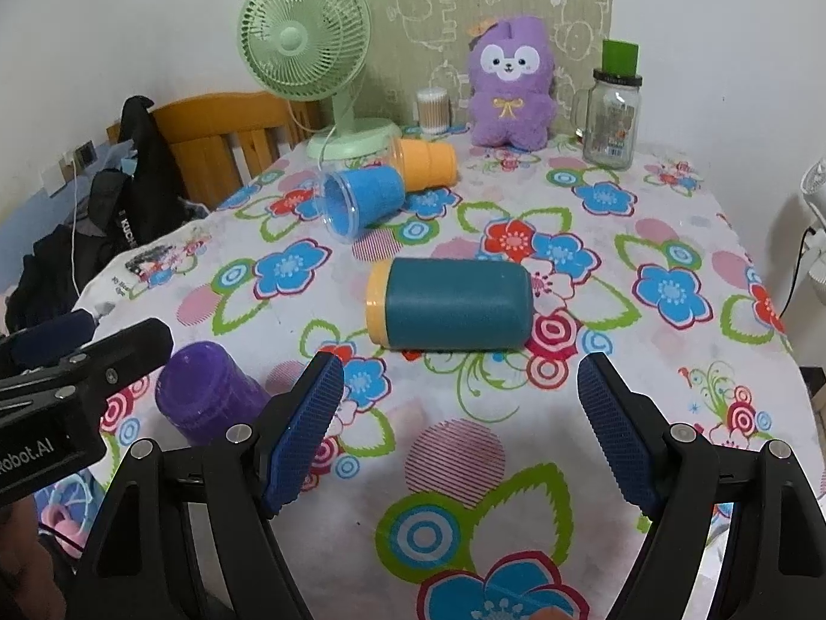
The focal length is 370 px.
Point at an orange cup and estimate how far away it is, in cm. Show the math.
Pixel: (424, 165)
Endpoints: (423, 140), (423, 189)
Span in pixels = 189 - 140 = 49 px
Physical span ≈ 5.9 cm
Distance = focal length · physical span / span in pixels = 370 · 5.9 / 49 = 44.6 cm
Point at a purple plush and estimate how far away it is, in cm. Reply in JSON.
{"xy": [511, 62], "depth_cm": 50.2}
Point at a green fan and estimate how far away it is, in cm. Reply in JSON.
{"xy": [304, 21], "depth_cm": 39.3}
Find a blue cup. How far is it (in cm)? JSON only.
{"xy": [358, 200], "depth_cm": 34.5}
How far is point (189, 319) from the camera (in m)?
0.289
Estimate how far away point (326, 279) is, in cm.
33.0
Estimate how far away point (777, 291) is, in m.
0.686
